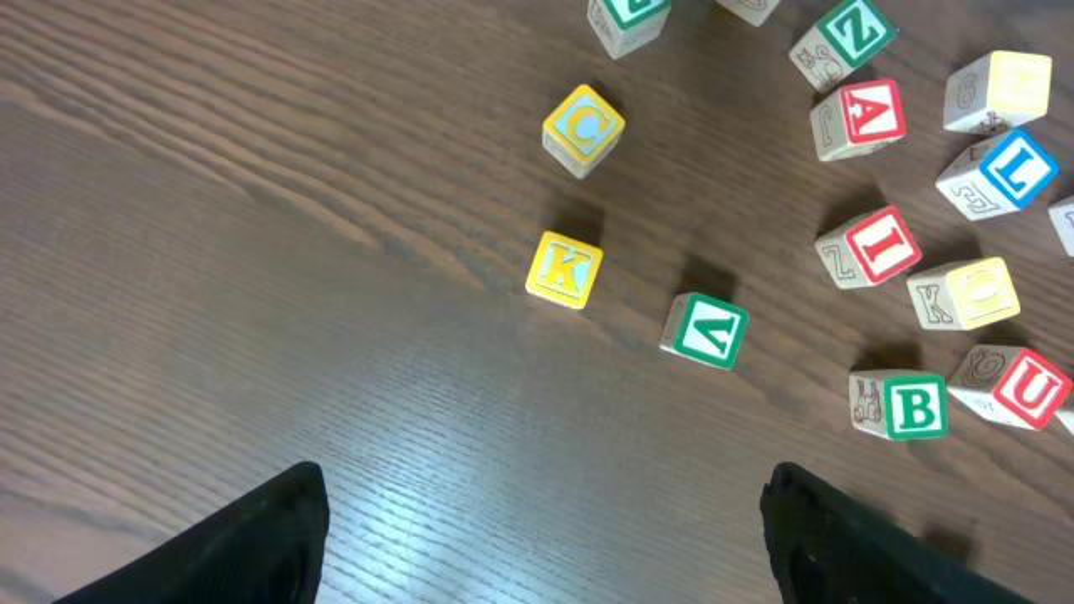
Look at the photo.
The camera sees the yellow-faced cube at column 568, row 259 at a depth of 26.0 centimetres.
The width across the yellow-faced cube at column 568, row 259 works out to 3.0 centimetres.
